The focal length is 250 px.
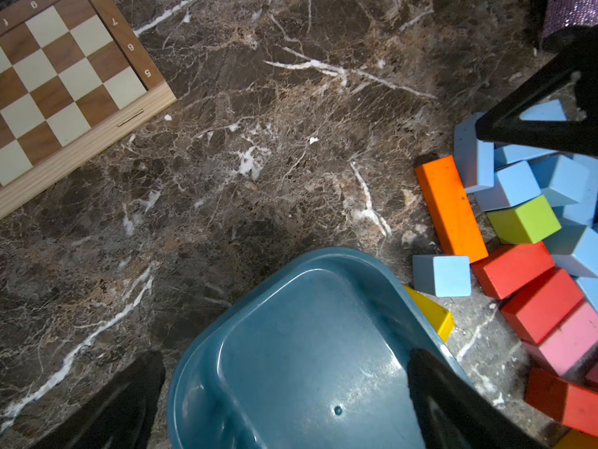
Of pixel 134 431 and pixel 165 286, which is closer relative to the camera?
pixel 134 431

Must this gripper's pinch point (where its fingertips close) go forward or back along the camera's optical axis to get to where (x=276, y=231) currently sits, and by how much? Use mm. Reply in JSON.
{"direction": "forward", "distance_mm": 129}

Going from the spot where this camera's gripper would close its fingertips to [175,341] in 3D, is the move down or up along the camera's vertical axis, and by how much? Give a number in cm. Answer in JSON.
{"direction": "down", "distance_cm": 4.4}

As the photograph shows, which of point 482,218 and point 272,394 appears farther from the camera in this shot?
point 482,218

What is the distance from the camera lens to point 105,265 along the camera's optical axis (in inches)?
8.11

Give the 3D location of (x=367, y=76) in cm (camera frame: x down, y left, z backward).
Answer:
(-13.5, -6.6, -24.8)

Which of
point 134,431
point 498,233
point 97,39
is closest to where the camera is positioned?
point 134,431

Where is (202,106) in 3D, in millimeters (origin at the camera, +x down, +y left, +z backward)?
(-104, 91, -227)

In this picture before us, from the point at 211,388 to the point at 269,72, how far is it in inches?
10.30

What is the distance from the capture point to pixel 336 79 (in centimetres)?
24.4

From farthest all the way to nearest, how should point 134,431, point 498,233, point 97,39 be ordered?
1. point 498,233
2. point 97,39
3. point 134,431

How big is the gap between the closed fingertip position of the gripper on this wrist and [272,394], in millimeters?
144

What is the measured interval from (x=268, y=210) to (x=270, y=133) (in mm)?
69

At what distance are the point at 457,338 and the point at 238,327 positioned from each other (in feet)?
0.633

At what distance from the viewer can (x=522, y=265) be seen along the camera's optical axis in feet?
0.764

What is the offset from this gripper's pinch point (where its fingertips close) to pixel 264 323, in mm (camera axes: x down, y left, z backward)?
(31, 23, -119)

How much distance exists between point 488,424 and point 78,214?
11.10 inches

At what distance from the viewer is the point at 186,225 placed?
217 mm

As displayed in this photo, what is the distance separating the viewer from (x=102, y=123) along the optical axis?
0.616 feet

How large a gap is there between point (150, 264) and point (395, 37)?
0.309m

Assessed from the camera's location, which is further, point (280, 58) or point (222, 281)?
point (280, 58)

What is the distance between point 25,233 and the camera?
20.0 cm

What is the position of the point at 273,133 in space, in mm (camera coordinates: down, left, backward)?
(-80, 25, -233)

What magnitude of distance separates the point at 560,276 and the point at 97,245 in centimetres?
40.1

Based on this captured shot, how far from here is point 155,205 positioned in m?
0.215

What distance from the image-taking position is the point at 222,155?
0.739ft

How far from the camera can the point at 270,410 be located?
211mm
